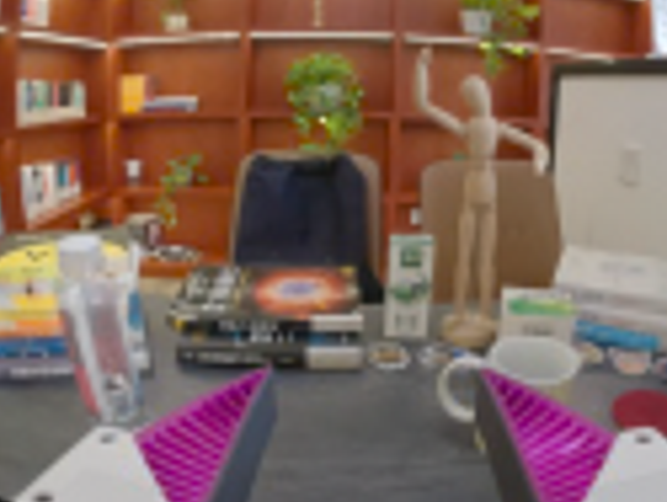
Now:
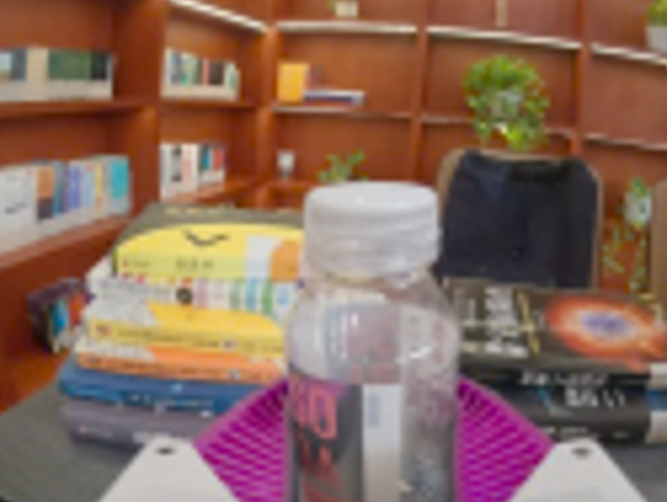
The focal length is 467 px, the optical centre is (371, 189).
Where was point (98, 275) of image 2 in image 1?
out of view
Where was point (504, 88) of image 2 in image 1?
[321, 83]
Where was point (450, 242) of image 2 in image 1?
[246, 233]
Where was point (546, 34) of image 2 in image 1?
[363, 29]
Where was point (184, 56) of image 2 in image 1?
[35, 83]
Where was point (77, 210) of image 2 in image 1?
out of view
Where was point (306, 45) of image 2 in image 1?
[144, 58]
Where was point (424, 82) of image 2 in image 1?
[249, 84]
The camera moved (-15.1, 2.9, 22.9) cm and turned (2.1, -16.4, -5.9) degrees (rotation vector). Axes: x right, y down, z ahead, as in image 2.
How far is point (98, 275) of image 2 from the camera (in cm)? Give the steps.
Same point in image 1: out of view, so can't triangulate
Estimated depth ≈ 29.9 cm
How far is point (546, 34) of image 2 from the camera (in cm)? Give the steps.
Same point in image 1: (363, 29)
Lens distortion: too large to triangulate
Estimated depth ≈ 206.1 cm
